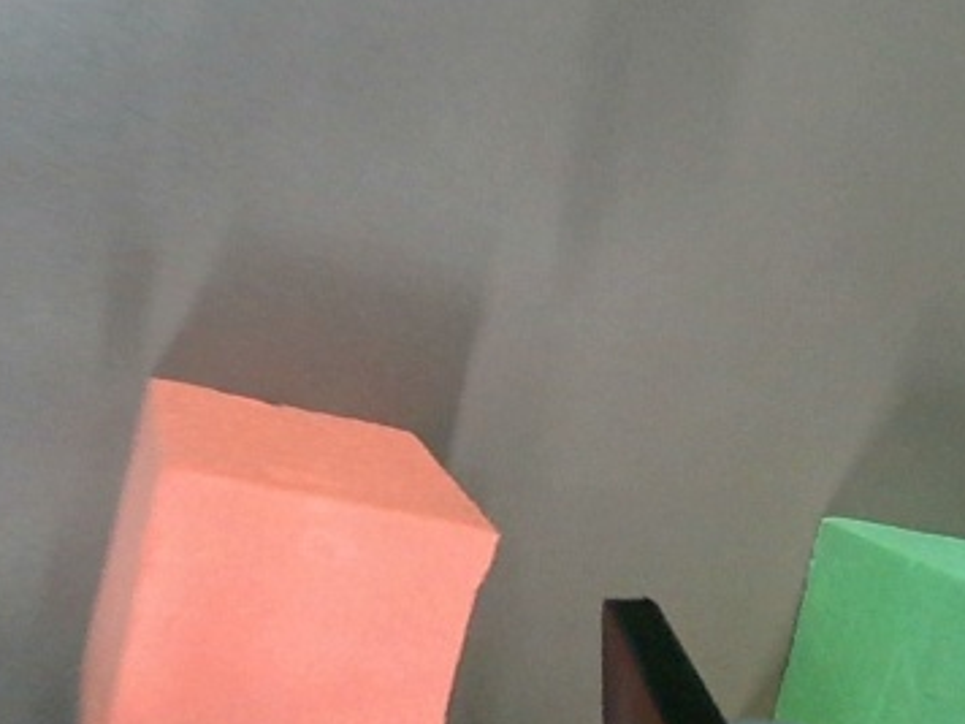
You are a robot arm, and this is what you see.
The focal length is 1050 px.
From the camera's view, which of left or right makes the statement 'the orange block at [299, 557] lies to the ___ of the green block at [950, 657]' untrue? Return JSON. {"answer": "right"}
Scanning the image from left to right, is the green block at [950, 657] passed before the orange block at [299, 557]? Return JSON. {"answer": "no"}
